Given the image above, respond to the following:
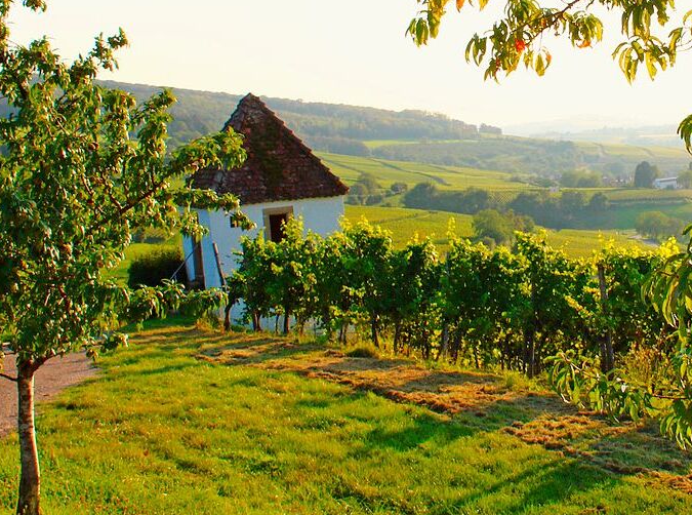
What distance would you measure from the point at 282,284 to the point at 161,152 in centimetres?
1134

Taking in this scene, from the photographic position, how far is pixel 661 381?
4120 millimetres

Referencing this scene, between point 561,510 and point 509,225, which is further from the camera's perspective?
point 509,225

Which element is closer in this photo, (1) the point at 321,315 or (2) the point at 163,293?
(2) the point at 163,293

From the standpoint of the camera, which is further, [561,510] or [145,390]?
[145,390]

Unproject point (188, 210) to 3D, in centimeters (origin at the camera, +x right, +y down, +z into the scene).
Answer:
(-131, -39, 748)

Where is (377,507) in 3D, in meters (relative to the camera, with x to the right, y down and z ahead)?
(0.29, 2.27, 7.87)

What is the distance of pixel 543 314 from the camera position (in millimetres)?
14575

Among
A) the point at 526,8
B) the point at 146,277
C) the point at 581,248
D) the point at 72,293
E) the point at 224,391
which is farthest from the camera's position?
the point at 581,248

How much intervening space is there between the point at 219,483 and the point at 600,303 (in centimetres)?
782

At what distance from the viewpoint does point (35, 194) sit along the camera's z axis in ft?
21.0

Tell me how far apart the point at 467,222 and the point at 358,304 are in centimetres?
4879

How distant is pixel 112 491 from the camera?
8.13 metres

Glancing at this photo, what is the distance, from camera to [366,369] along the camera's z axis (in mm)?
13707

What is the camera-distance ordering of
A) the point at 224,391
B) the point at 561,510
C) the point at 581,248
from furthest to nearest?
1. the point at 581,248
2. the point at 224,391
3. the point at 561,510

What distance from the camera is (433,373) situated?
44.0 feet

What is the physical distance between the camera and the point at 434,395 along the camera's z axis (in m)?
11.9

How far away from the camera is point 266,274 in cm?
1882

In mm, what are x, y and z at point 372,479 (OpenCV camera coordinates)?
(262, 2186, 8545)

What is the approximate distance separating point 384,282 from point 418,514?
9196 mm

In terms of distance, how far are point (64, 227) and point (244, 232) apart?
19.5 m

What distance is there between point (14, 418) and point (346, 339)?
7.74m

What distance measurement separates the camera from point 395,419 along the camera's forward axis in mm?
10755
